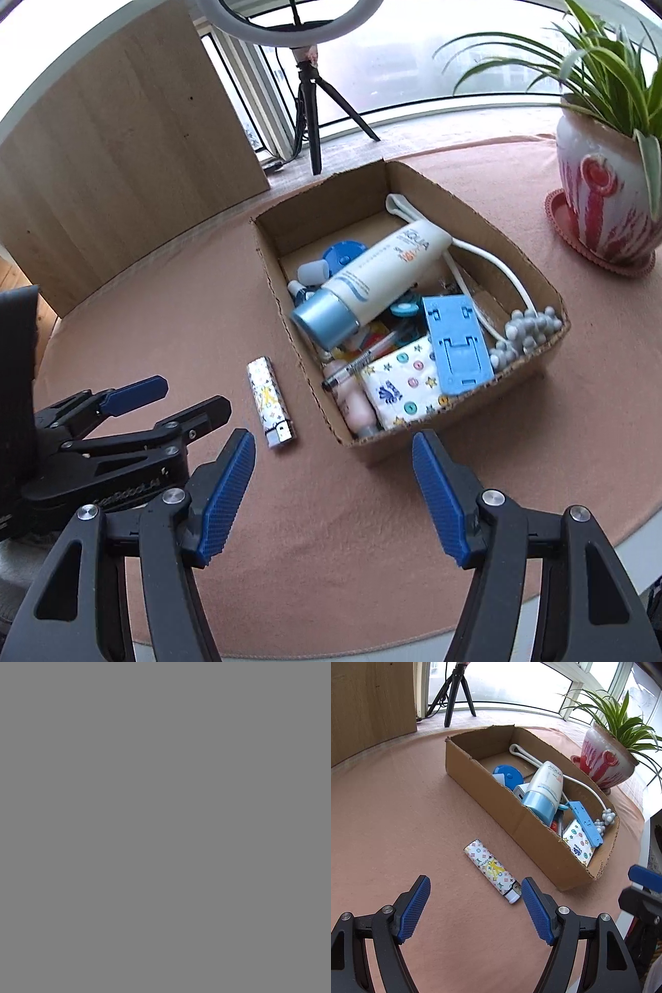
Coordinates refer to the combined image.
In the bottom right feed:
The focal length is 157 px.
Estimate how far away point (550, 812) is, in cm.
15.6
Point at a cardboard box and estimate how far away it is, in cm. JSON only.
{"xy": [488, 784], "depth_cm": 16.4}
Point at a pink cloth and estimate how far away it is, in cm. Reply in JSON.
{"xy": [360, 827], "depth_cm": 16.8}
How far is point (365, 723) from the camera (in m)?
0.208
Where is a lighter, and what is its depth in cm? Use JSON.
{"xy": [491, 871], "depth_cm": 15.6}
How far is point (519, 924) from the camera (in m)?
0.144
